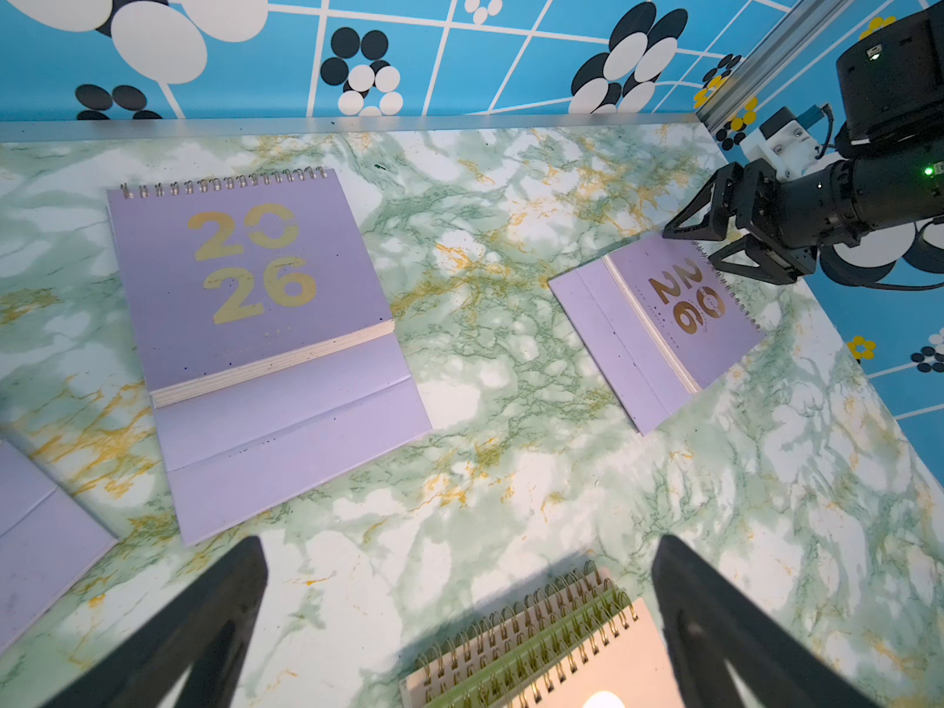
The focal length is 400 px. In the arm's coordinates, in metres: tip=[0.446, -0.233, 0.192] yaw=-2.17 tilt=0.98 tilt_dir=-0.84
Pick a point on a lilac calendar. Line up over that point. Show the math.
Lilac calendar: at (259, 287)
Going straight down, the gripper lands at: (354, 552)
Error right in the picture ≈ -0.082 m
Error up in the picture ≈ 0.148 m
Picture right, in the arm's axes = (cos(yaw), sin(yaw)) = (cos(-2.17), sin(-2.17)) = (-0.564, -0.826)
Picture up, in the arm's axes = (-sin(yaw), cos(yaw)) = (0.826, -0.564)
Move = error right * picture right + error up * picture up = -0.082 * (-0.564, -0.826) + 0.148 * (0.826, -0.564) = (0.168, -0.016) m
Target = tip + move = (0.446, -0.233) + (0.168, -0.016) = (0.614, -0.249) m
Distance to move = sqrt(0.168^2 + (-0.016)^2) = 0.169 m
Already lined up (within 0.02 m)? 0.169 >= 0.02, so no
